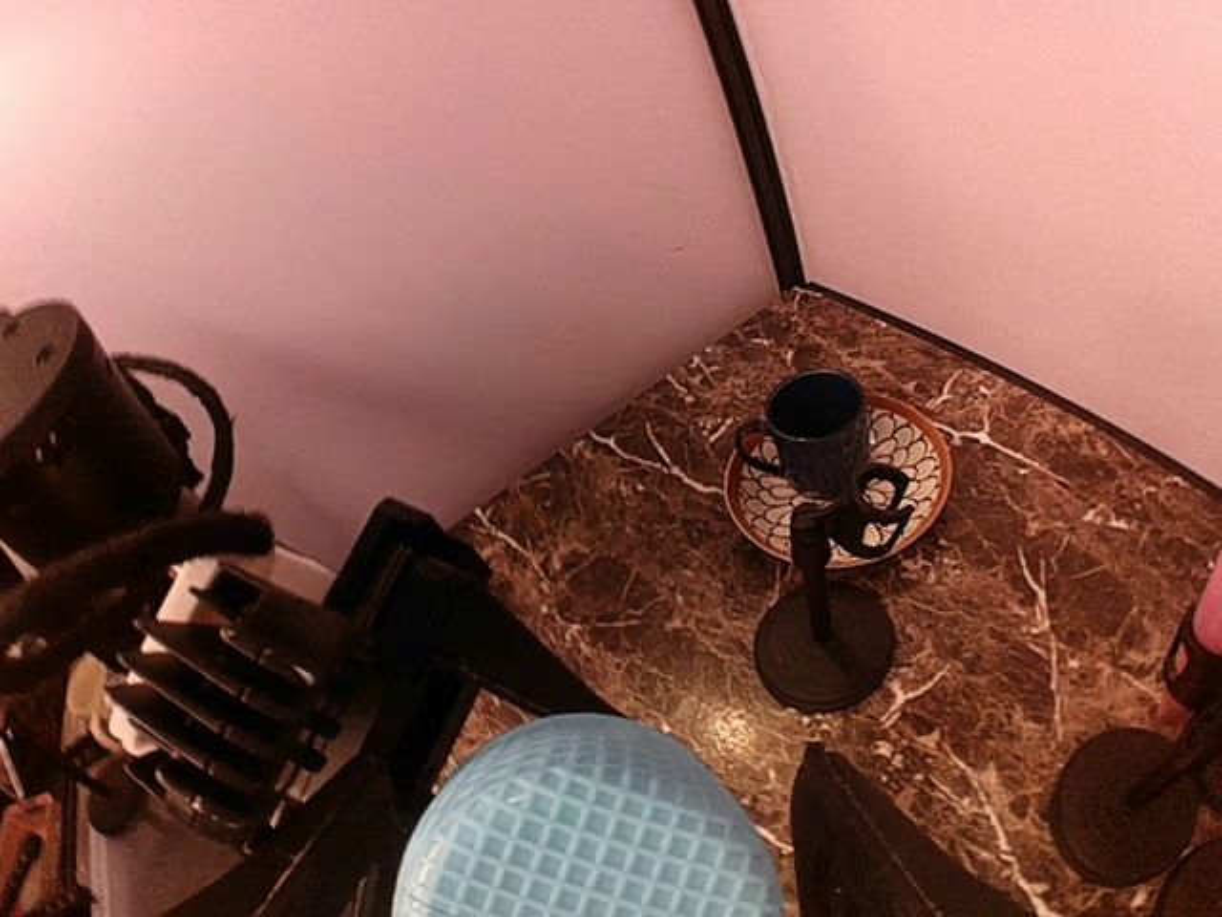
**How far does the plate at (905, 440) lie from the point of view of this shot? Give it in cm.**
Roughly 56.1 cm.

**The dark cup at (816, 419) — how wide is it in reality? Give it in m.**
Somewhere near 0.099 m.

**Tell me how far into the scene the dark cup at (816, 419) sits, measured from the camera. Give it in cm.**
58.0 cm from the camera.

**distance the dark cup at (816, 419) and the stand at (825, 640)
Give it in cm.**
I get 21.4 cm.

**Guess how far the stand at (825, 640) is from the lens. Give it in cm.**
I'd estimate 46.0 cm.

